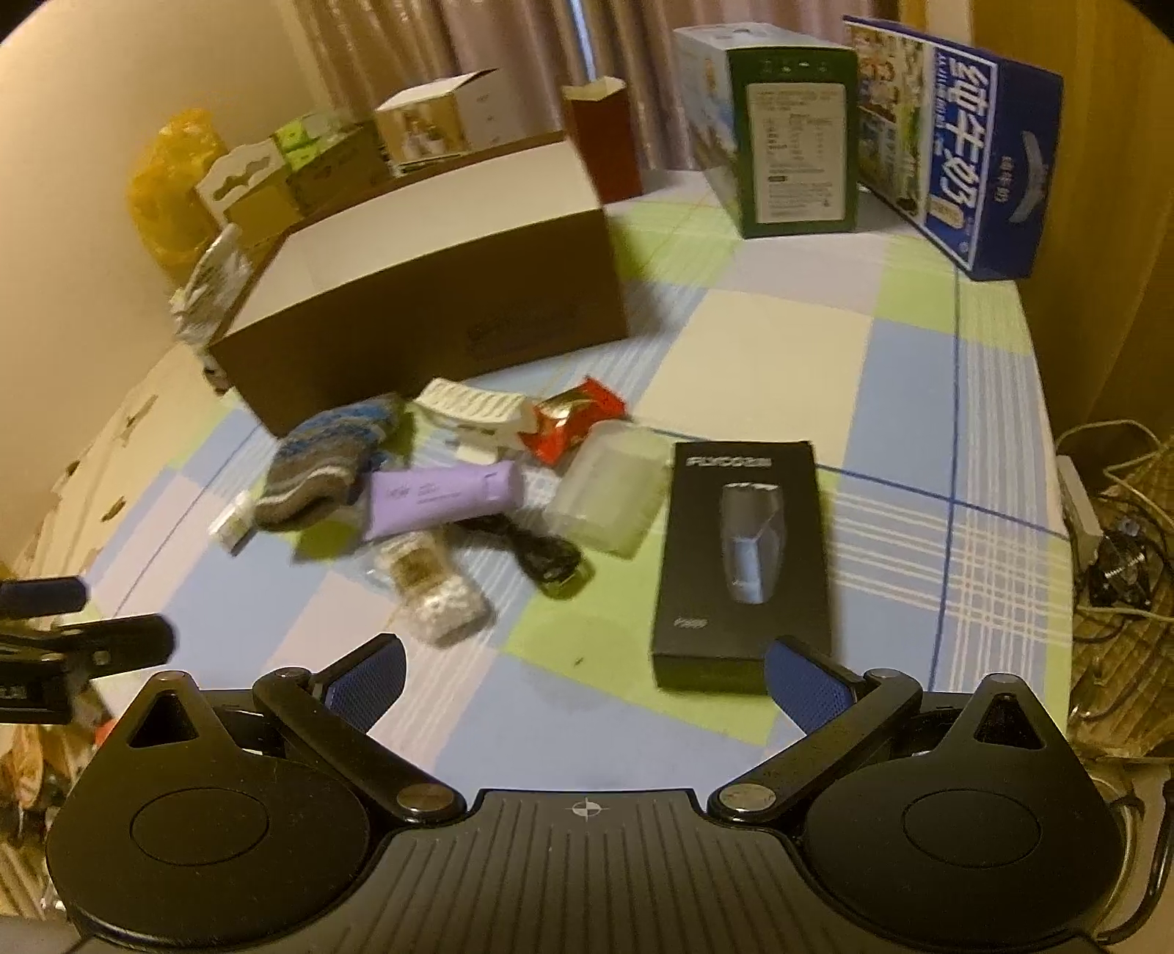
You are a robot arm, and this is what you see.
**To tow the red wrapper farther from the striped knit hat, which way should the robot drag it, right or left?**
right

**With x increasing rightward in the image, would sorting the list [the striped knit hat, the red wrapper] by descending x leave it unchanged?**
no

